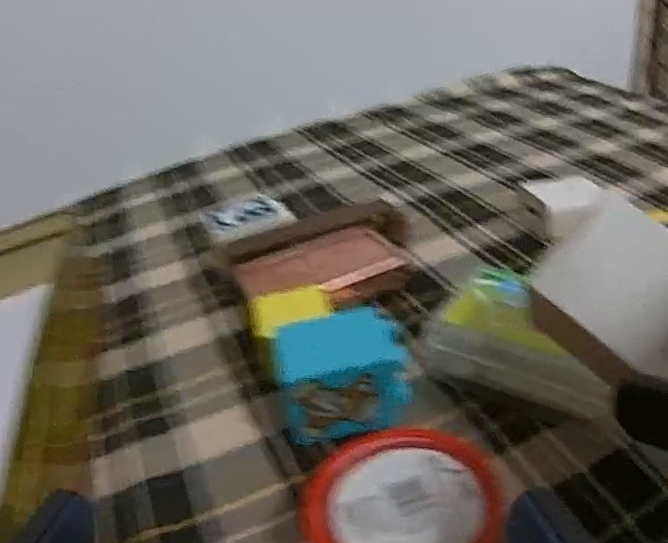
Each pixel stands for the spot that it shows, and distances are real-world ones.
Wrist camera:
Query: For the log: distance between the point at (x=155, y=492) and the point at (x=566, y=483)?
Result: Best guess: 145 mm.
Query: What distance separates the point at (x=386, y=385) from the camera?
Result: The depth is 186 mm.
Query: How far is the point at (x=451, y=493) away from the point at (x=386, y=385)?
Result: 53 mm
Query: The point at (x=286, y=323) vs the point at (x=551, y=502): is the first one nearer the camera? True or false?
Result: False.
